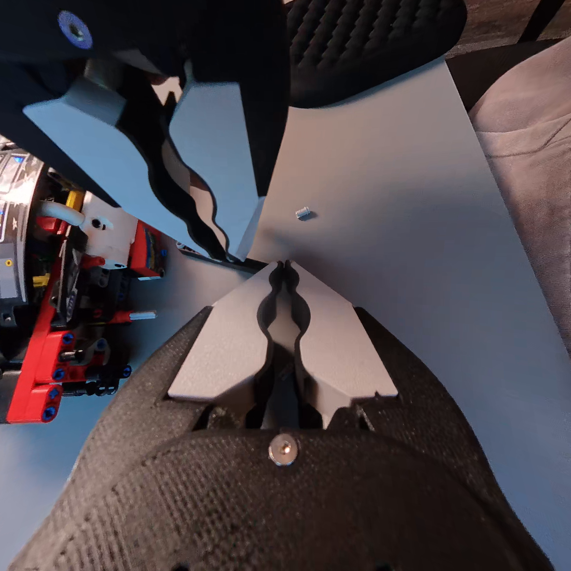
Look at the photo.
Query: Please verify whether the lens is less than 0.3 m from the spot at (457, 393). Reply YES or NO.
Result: YES
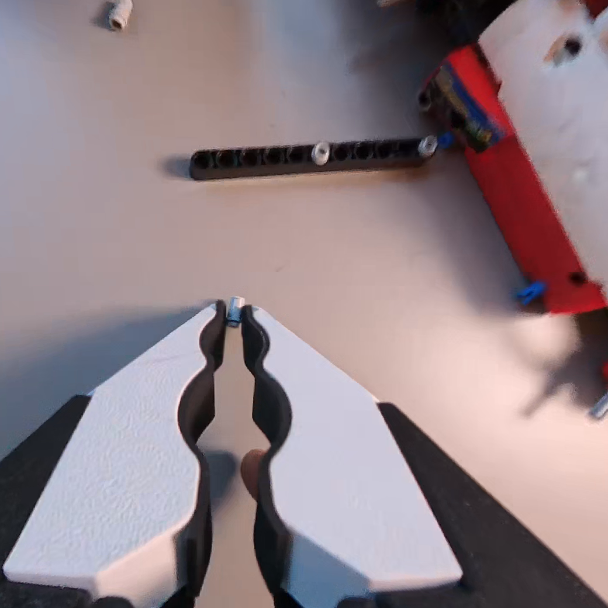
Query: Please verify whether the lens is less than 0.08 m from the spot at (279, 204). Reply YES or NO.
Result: NO
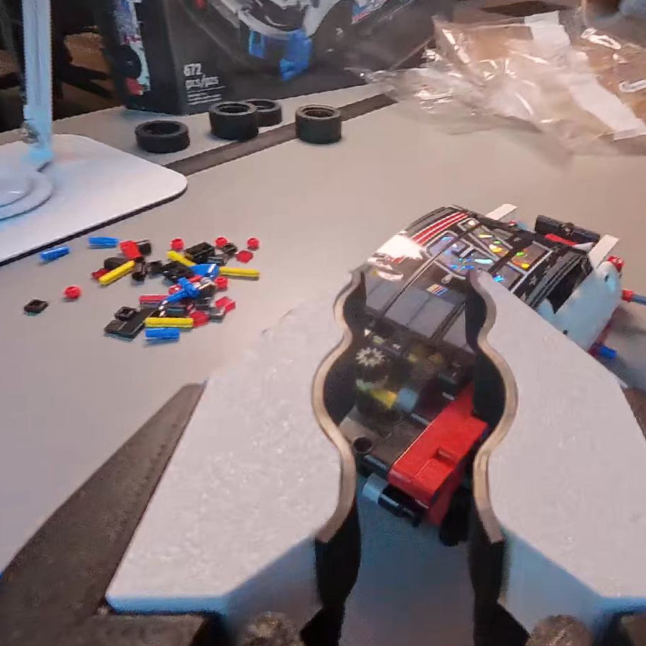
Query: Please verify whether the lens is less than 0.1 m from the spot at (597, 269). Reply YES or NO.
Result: NO
